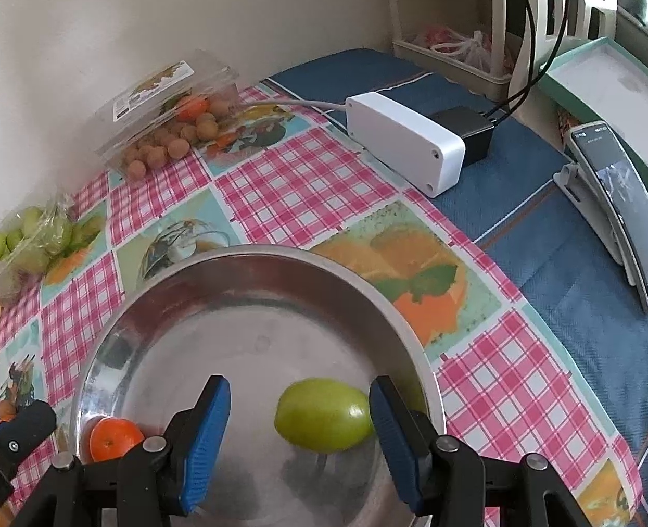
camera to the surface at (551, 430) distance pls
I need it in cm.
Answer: 13.6 cm
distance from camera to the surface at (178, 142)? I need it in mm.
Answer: 327 mm
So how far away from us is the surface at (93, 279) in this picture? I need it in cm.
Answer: 25.7 cm
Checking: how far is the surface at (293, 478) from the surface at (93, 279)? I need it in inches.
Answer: 10.3 in
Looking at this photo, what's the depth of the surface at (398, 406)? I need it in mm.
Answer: 91 mm
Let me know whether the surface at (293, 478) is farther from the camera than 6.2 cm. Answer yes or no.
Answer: Yes
